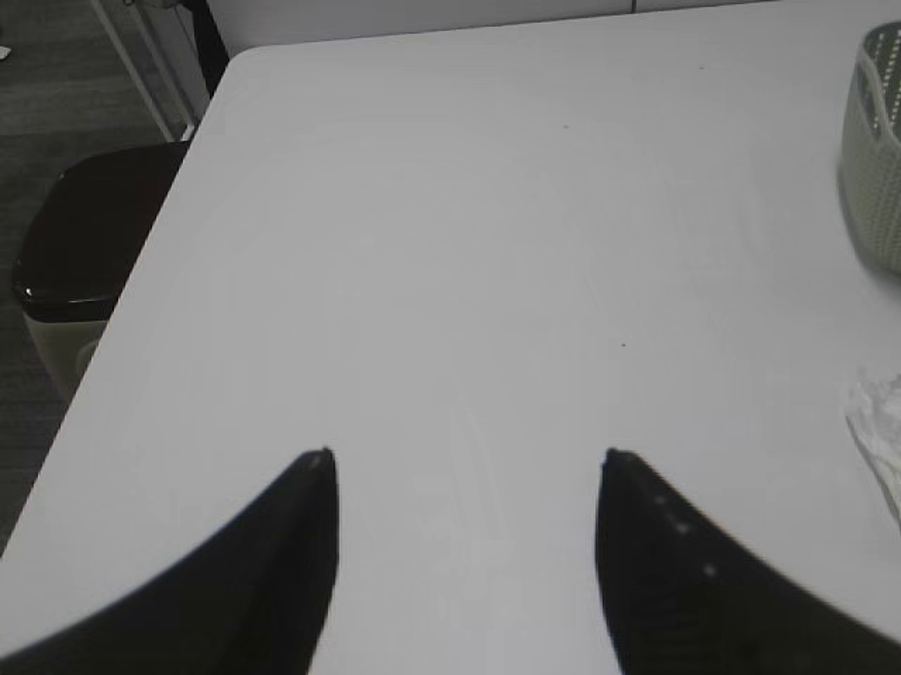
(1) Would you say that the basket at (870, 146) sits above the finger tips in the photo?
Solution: Yes.
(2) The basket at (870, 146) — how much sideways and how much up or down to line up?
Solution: Correction is 0.24 metres to the right and 0.02 metres up.
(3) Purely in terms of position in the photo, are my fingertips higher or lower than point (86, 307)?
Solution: In the photo, the fingertips appear lower than point (86, 307).
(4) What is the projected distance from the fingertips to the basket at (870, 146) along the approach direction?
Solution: 0.31 metres along the approach axis.
